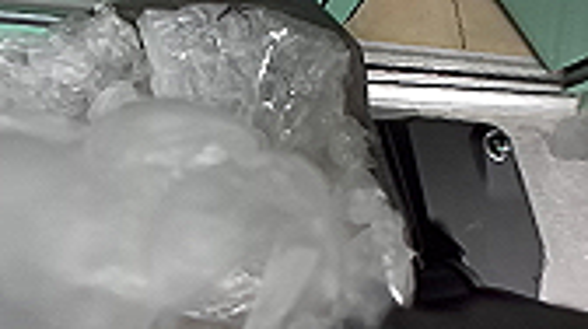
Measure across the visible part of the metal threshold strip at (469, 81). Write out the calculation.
True span ~ 18.2 cm
Edges: (469, 54), (469, 110)
Span in the image = 110 - 54 = 56 px
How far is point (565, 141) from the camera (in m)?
1.11
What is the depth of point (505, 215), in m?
0.56
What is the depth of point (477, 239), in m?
0.53
